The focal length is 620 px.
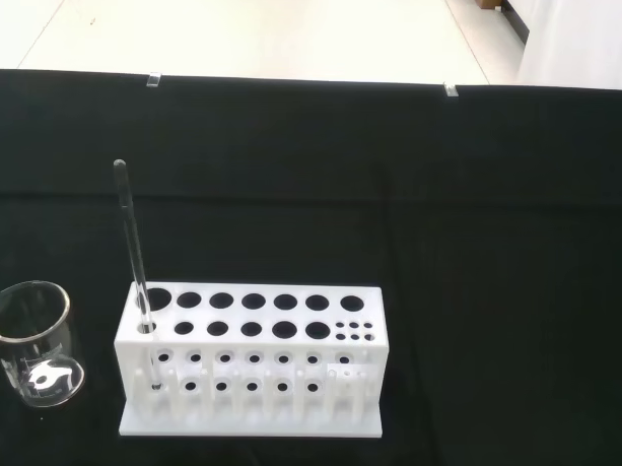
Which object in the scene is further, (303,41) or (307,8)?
(307,8)

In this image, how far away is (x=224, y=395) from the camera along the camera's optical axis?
560 millimetres

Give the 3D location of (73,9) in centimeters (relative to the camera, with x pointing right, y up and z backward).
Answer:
(-120.8, 113.9, -319.6)

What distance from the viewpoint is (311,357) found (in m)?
0.539

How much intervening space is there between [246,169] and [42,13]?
2793 millimetres

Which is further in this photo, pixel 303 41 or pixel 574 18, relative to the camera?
pixel 303 41

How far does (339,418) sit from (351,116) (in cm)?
55.5

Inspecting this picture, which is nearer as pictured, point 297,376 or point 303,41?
point 297,376

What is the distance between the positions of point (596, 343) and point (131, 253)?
1.574 ft

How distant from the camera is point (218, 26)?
10.317ft

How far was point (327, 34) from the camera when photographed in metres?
3.157

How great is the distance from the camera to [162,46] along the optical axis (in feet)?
9.644

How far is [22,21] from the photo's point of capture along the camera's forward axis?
120.19 inches

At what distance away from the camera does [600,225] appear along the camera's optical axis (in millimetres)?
806

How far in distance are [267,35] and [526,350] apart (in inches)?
107.84

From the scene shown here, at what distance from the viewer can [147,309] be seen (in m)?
0.514

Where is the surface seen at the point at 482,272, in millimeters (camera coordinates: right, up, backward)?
(200, -46, -725)
